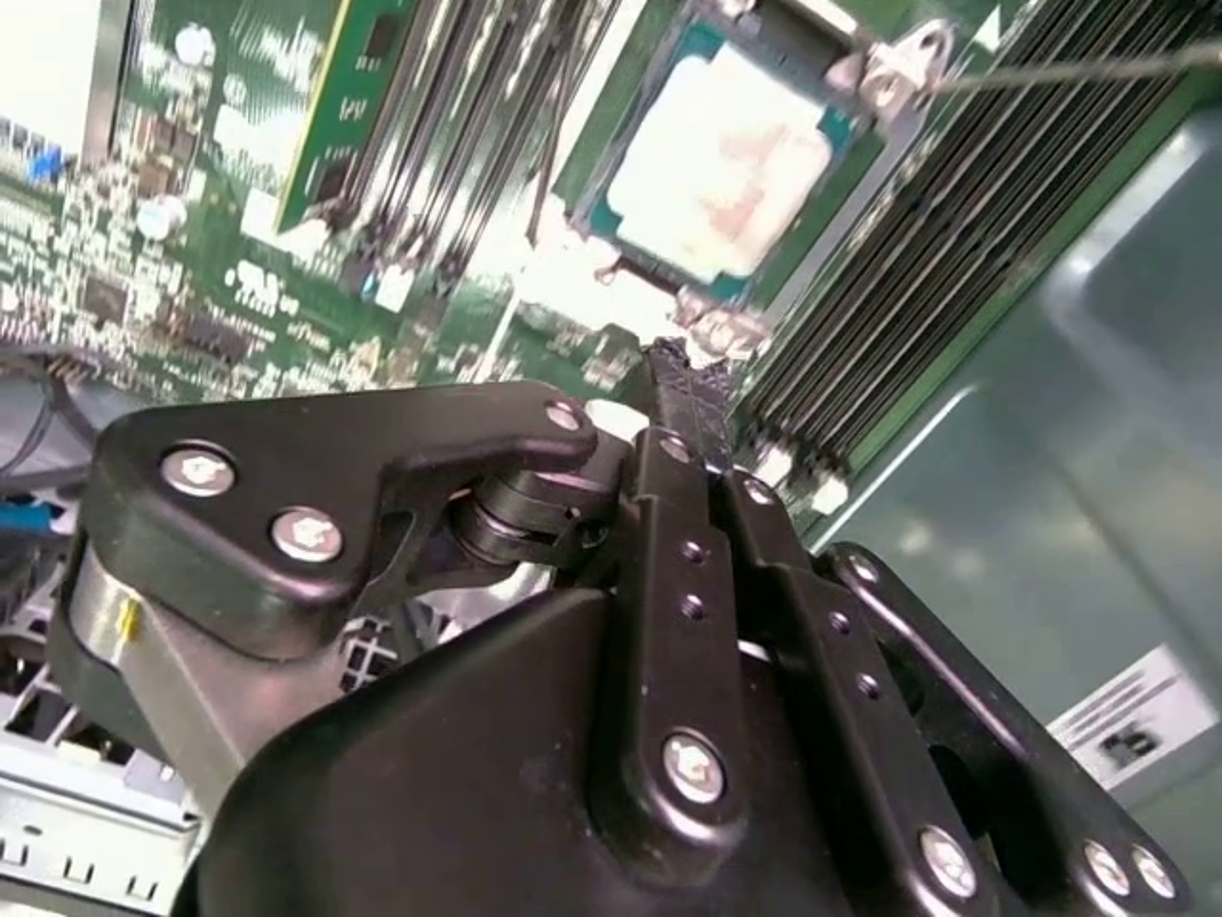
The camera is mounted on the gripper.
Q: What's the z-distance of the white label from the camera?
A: about 5.3 inches
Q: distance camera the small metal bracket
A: about 6.7 inches
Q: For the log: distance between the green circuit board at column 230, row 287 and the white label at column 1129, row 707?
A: about 9.1 inches
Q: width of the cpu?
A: about 1.7 inches
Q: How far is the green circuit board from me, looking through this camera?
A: about 8.3 inches
